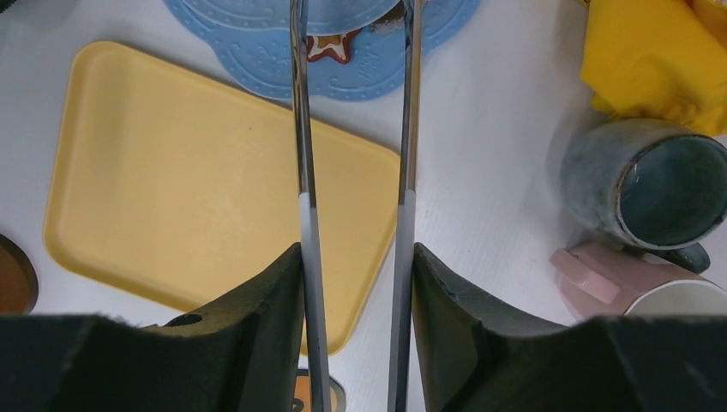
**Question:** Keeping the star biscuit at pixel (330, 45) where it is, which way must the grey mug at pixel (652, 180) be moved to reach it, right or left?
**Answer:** left

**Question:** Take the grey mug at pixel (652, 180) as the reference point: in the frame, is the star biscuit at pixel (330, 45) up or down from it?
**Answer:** up

